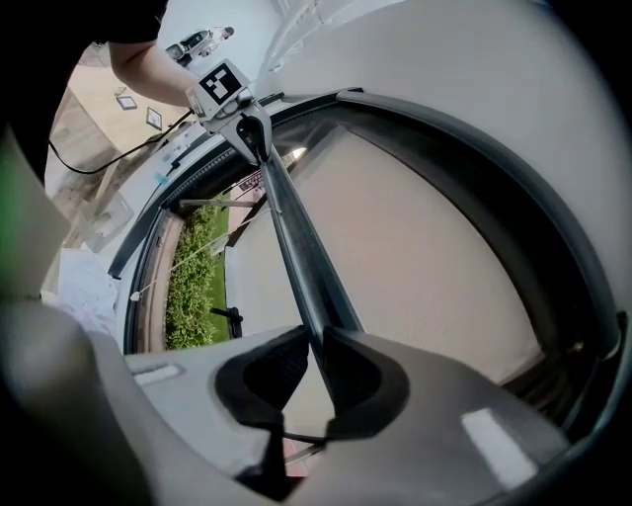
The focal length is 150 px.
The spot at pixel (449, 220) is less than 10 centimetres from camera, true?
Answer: No
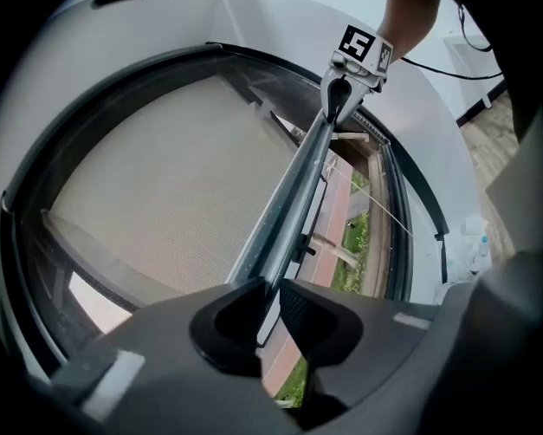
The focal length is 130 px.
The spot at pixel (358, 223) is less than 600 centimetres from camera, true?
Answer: Yes
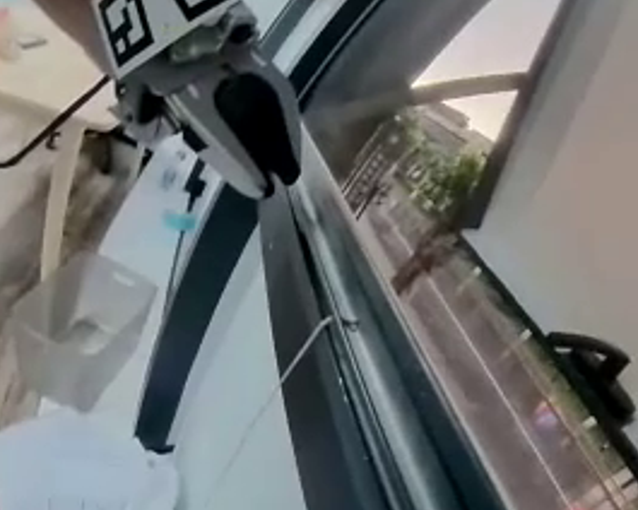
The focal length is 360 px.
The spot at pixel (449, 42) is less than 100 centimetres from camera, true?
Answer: Yes
